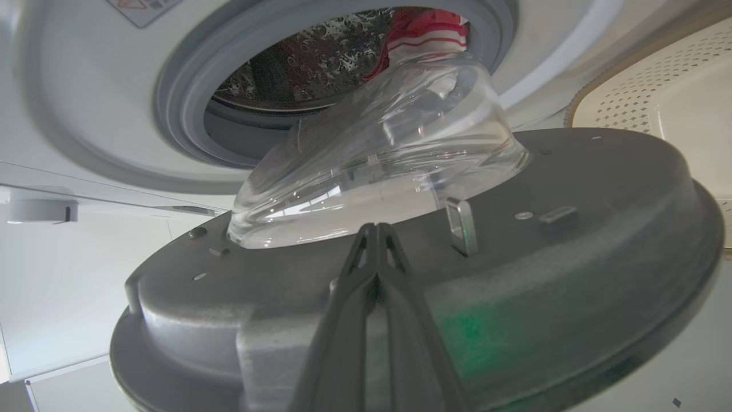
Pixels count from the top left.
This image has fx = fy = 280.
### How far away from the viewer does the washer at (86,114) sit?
17.0 cm.

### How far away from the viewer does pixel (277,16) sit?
14.6 cm.

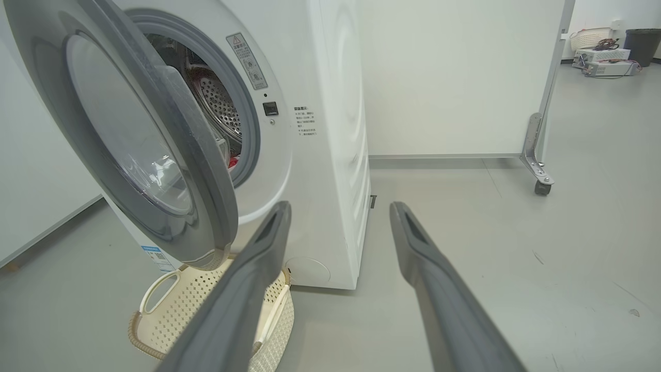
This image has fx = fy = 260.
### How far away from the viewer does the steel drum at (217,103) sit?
43.6 cm.

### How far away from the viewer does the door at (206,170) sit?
24.5 cm.

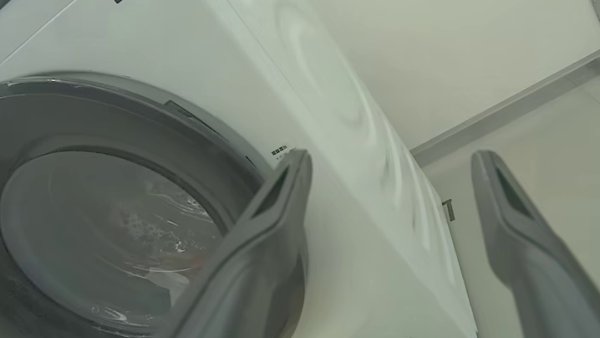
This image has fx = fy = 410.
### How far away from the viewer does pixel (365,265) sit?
49.8 cm.

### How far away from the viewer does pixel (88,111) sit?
42.0 cm.

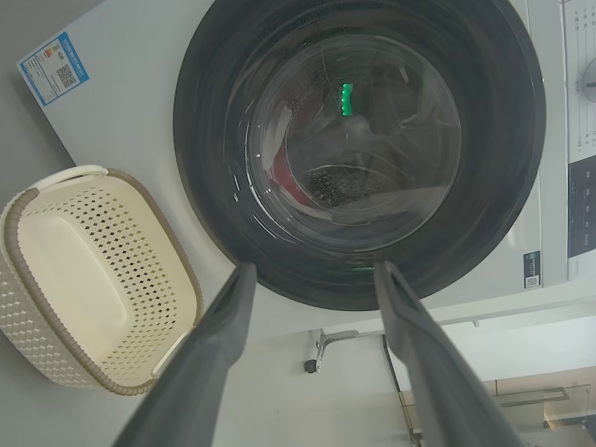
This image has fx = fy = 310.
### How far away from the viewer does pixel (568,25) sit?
27.9 cm.

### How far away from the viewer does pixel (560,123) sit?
32.7 cm.

